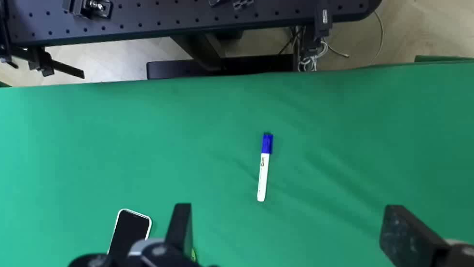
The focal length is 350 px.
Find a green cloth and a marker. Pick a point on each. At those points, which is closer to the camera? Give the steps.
Green cloth: at (37, 157), depth ≈ 76.0 cm
Marker: at (266, 143), depth ≈ 68.8 cm
Comparison: 68.8 < 76.0
Answer: marker
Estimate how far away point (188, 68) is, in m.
1.405
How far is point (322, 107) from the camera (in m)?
0.676
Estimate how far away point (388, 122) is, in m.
0.665
